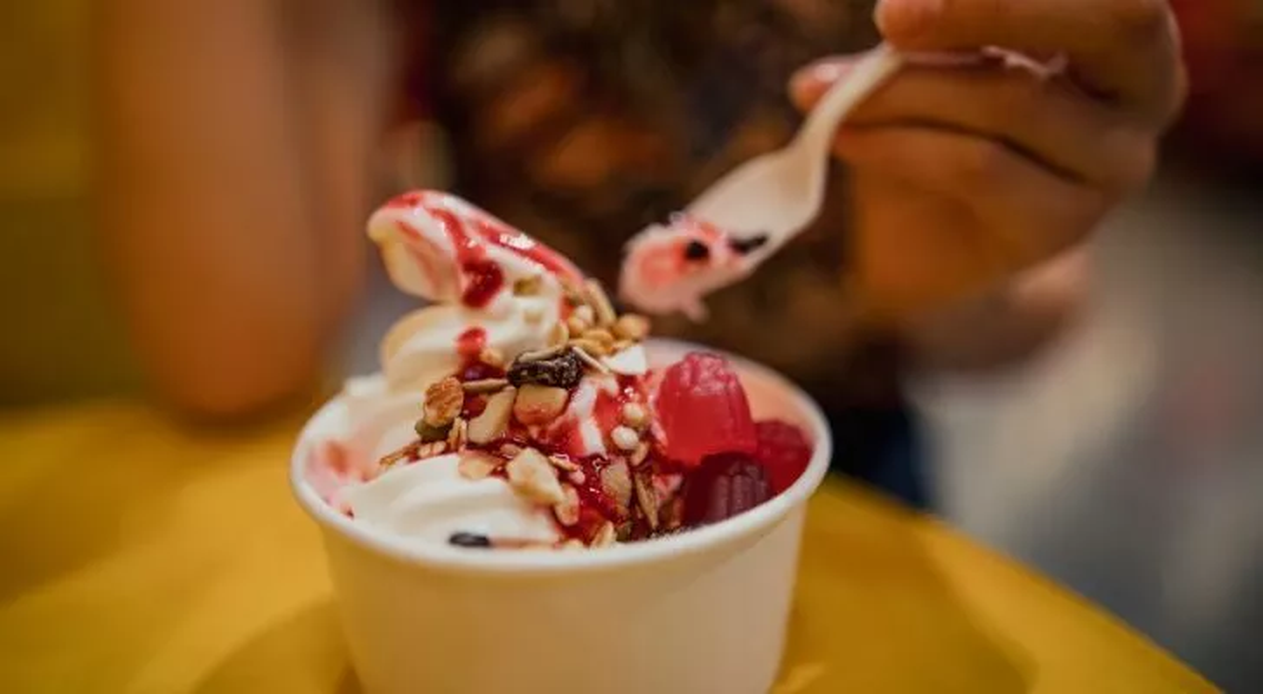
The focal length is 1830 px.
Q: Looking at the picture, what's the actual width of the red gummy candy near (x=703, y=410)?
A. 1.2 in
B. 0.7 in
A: B
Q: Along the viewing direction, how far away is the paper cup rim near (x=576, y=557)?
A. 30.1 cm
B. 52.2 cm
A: A
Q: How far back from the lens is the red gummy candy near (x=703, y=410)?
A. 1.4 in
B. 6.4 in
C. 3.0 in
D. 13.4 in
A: D
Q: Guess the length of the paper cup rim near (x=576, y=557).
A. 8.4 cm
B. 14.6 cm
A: A
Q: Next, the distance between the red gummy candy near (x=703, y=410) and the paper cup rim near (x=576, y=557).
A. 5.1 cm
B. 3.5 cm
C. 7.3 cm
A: A
